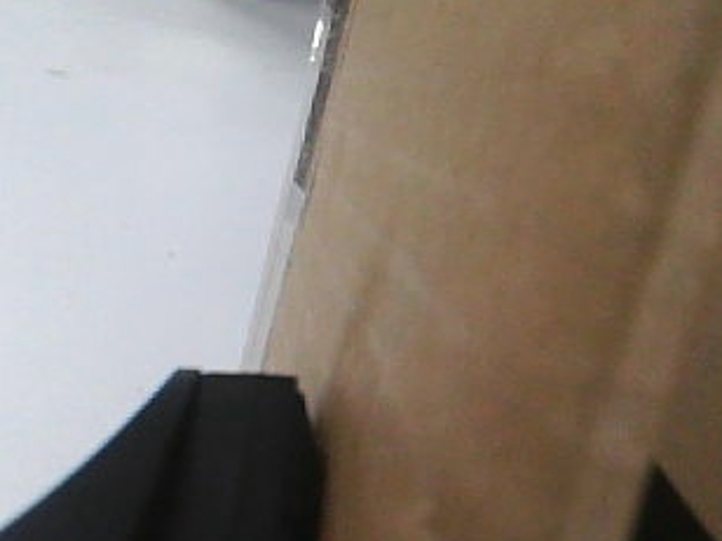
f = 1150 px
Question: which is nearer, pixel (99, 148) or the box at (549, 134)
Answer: The box at (549, 134), it seems.

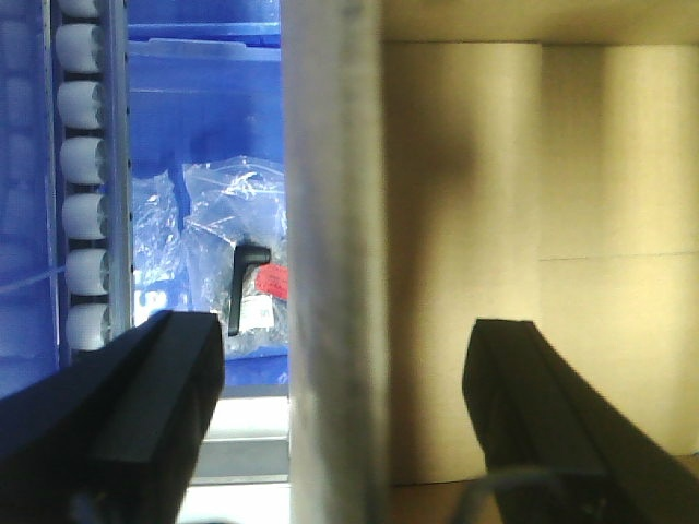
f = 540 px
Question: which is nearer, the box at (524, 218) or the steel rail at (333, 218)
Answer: The steel rail, it seems.

